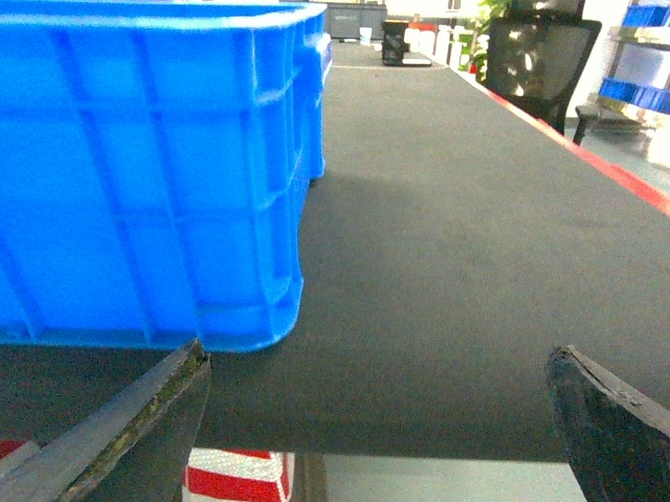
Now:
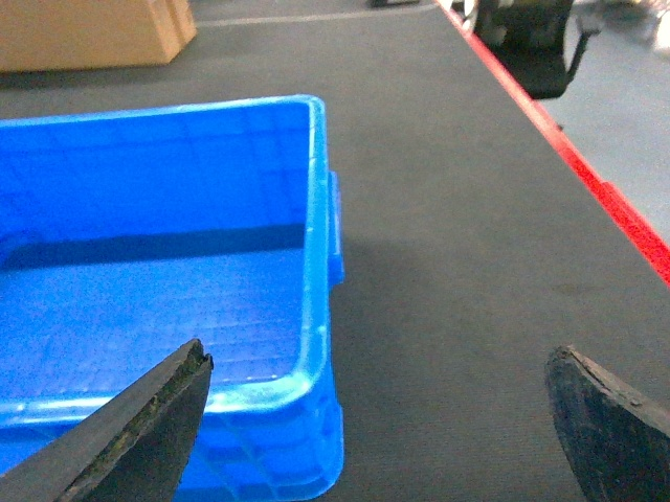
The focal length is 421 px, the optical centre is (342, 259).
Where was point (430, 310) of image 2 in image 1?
[421, 225]
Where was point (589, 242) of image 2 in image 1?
[599, 196]
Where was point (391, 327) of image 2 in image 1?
[374, 233]
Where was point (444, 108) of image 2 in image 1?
[448, 115]
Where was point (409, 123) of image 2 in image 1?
[413, 120]
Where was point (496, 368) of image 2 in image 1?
[495, 270]
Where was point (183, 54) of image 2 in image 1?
hidden
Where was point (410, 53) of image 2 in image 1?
[419, 86]
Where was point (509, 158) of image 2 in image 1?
[512, 145]
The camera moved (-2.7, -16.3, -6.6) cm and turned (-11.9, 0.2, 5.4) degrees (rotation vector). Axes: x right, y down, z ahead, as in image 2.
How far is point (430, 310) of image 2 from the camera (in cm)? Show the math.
Match in image 1: (421, 225)
Lens distortion: small
Corrected for the turn = (421, 225) rotated by (11.9, -0.2, -5.4) degrees = (415, 127)
Parallax in y = 127 - 310 = -183 px
Pixels from centre = 127 - 259 = -132 px
Depth = (focal length × move down - pixels from centre × move ahead) / parallax = (421 × (-16.3) - (-132) × (-6.6)) / (-183) = (-6862.3 - 871.2) / (-183) = -7733.5 / (-183) = 42.3 cm
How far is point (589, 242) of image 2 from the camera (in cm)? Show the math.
Match in image 1: (599, 196)
Lens distortion: small
Corrected for the turn = (599, 196) rotated by (11.9, -0.2, -5.4) degrees = (601, 77)
Parallax in y = 77 - 242 = -165 px
Pixels from centre = 77 - 259 = -182 px
Depth = (focal length × move down - pixels from centre × move ahead) / parallax = (421 × (-16.3) - (-182) × (-6.6)) / (-165) = (-6862.3 - 1201.2) / (-165) = -8063.5 / (-165) = 48.9 cm
